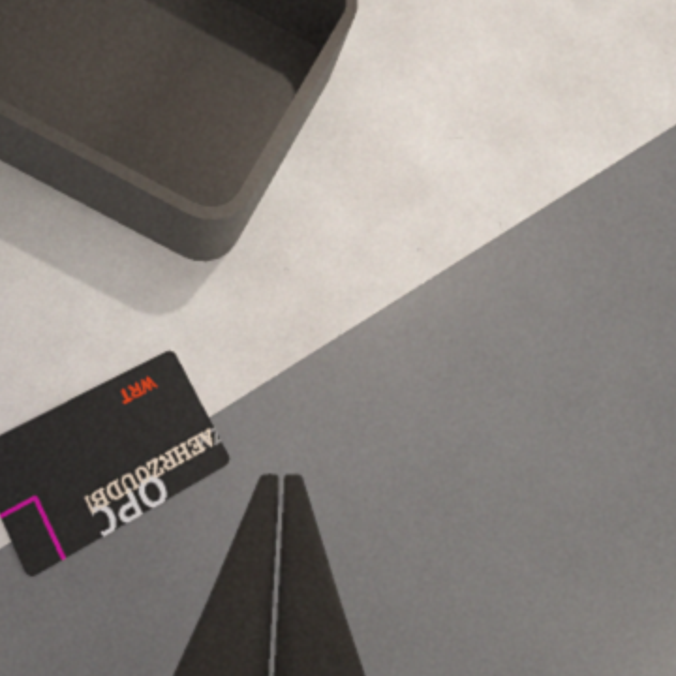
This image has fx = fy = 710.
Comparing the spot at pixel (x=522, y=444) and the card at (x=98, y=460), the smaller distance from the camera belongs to the card at (x=98, y=460).
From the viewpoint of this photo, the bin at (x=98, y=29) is 32 centimeters away.
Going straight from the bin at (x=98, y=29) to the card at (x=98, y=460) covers 20 centimeters.
